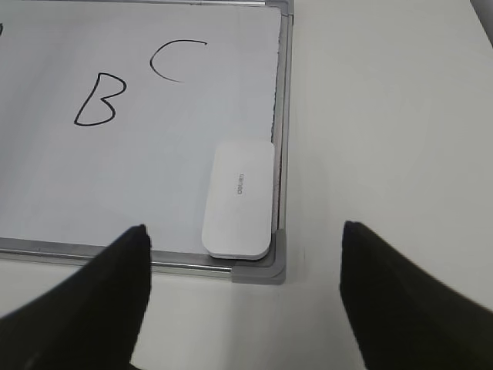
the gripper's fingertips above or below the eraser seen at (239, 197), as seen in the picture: Below.
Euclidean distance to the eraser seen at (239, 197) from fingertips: 23.9 cm.
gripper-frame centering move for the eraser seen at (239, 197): 0.1 cm to the left, then 9.9 cm down.
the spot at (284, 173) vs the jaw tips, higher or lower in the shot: Higher.
